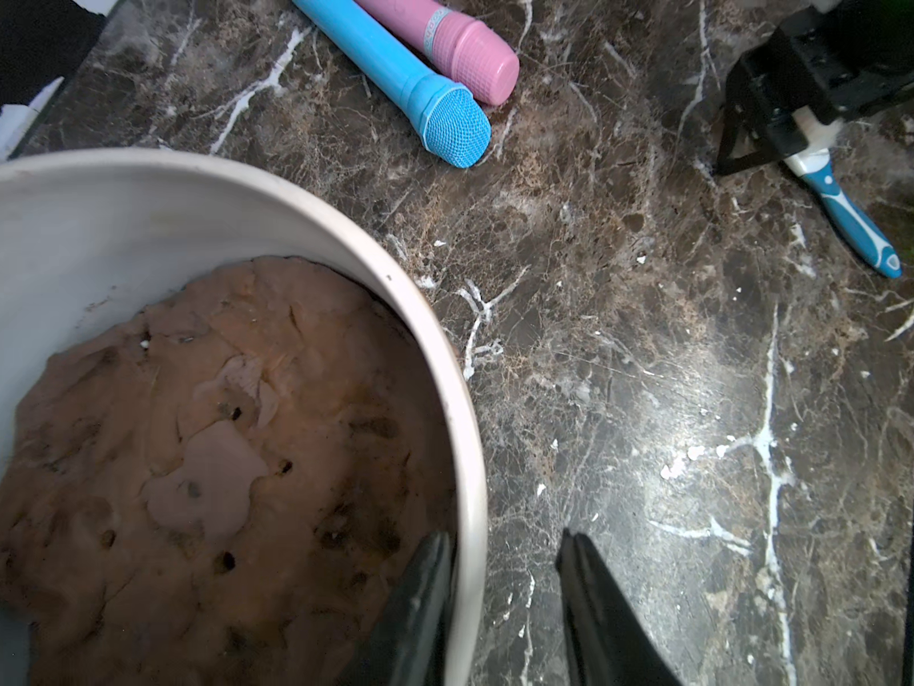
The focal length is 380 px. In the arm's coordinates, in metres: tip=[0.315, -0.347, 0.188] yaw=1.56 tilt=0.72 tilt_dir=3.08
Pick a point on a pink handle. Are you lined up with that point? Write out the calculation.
Pink handle: at (456, 41)
Going straight down, the gripper lands at: (495, 479)
Offset right in the image ≈ -0.032 m
Offset up in the image ≈ 0.293 m
Image right, in the arm's axes = (cos(yaw), sin(yaw)) = (cos(1.56), sin(1.56)) = (0.011, 1.000)
Image up, in the arm's axes = (-sin(yaw), cos(yaw)) = (-1.000, 0.011)
Move = offset right · image right + offset up · image up = -0.032 · (0.011, 1.000) + 0.293 · (-1.000, 0.011) = (-0.293, -0.029) m
Goal = tip + move = (0.315, -0.347) + (-0.293, -0.029) = (0.022, -0.376) m
Length of the move = √((-0.293)² + (-0.029)²) = 0.294 m
Lined up (within 0.02 m)? 0.294 ≥ 0.02, so no
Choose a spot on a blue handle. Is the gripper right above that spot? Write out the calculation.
Blue handle: at (849, 218)
Going straight down, the gripper lands at: (495, 479)
Offset right in the image ≈ 0.281 m
Offset up in the image ≈ 0.185 m
Image right, in the arm's axes = (cos(yaw), sin(yaw)) = (cos(1.56), sin(1.56)) = (0.011, 1.000)
Image up, in the arm's axes = (-sin(yaw), cos(yaw)) = (-1.000, 0.011)
Move = offset right · image right + offset up · image up = 0.281 · (0.011, 1.000) + 0.185 · (-1.000, 0.011) = (-0.182, 0.283) m
Goal = tip + move = (0.315, -0.347) + (-0.182, 0.283) = (0.133, -0.064) m
Length of the move = √((-0.182)² + 0.283²) = 0.336 m
Lined up (within 0.02 m)? 0.336 ≥ 0.02, so no
